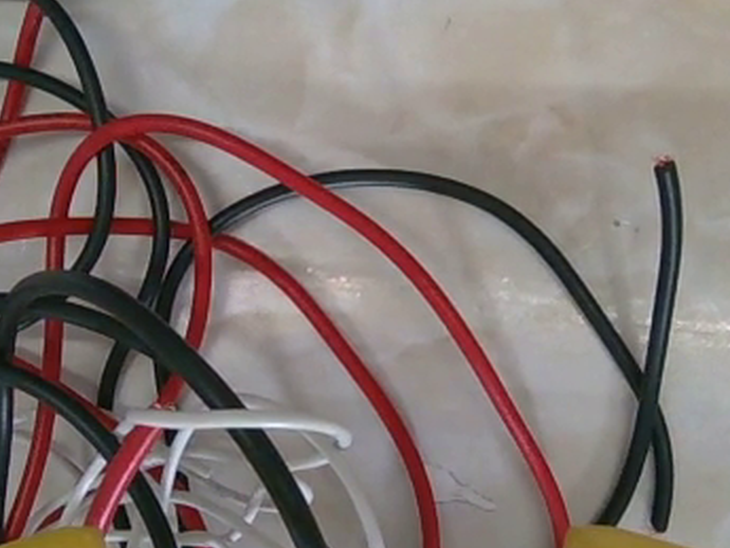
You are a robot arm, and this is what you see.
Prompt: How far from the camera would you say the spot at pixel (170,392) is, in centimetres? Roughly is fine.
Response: 15

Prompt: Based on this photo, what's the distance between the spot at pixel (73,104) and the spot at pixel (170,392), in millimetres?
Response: 58

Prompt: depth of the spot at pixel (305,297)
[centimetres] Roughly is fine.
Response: 16

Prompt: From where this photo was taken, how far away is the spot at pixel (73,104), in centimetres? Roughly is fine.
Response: 16

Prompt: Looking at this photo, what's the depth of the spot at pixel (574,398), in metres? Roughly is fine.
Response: 0.16

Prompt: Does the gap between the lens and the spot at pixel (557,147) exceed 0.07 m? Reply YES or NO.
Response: YES.

